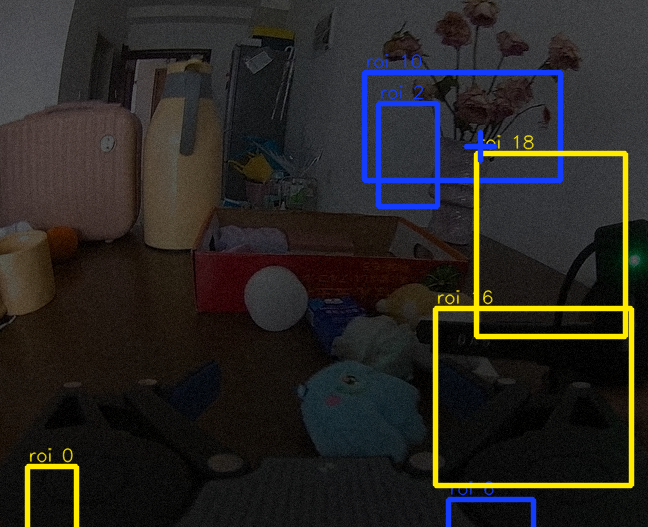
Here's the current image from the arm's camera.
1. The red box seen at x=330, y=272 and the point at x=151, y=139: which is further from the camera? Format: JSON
{"value": "point at x=151, y=139"}
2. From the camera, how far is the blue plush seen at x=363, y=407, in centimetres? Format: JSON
{"value_cm": 20.4}
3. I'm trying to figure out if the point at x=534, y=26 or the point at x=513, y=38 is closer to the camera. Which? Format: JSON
{"value": "point at x=513, y=38"}
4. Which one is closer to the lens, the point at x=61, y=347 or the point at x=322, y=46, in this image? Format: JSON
{"value": "point at x=61, y=347"}
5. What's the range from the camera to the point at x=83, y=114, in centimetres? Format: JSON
{"value_cm": 42.7}
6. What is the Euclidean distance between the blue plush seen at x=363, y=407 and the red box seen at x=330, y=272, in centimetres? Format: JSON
{"value_cm": 19.1}
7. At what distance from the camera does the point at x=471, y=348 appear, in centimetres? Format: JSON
{"value_cm": 20.7}
